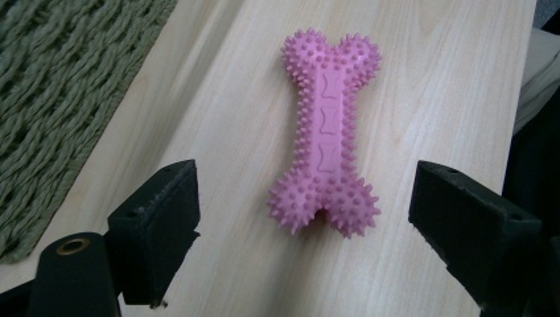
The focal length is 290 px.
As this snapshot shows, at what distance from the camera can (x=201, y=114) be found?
184 mm

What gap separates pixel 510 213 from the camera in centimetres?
6.4

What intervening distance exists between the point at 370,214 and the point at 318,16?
0.465 ft

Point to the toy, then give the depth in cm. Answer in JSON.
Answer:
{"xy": [325, 132], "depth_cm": 15.1}

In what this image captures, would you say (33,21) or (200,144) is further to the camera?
(200,144)

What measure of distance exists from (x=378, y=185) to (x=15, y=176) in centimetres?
19.1

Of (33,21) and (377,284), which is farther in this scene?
(377,284)

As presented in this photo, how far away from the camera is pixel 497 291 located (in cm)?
6.6

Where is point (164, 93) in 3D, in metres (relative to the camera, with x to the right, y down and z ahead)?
(-0.075, -0.043, 0.186)

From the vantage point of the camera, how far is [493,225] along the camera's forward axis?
0.065 metres

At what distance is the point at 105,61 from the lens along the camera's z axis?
0.520 ft

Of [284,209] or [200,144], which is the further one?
[200,144]

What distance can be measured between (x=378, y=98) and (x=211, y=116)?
0.108 m

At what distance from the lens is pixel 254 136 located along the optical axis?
0.180 metres

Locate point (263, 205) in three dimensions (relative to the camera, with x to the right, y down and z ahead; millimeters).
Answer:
(-10, 28, 171)

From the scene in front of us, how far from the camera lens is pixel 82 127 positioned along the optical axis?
0.163 meters

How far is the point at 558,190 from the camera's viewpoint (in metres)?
0.211

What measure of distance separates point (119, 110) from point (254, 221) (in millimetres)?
112
